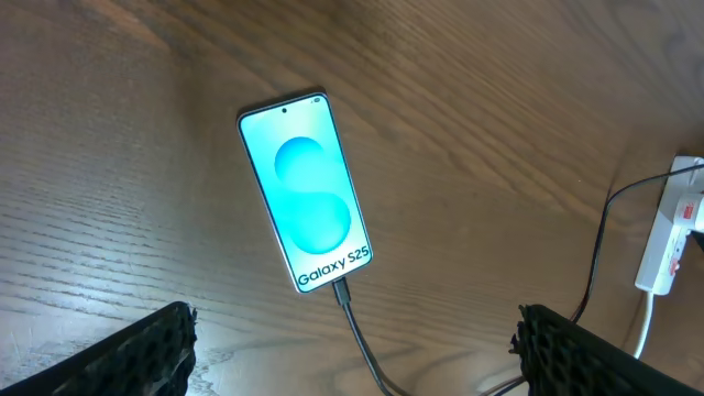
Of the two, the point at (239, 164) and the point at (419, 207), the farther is the point at (419, 207).
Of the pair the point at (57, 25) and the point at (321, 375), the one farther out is the point at (321, 375).
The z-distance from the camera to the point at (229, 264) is 0.263m.
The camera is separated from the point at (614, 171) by 0.462m.
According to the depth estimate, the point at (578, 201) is 0.438m from the camera.
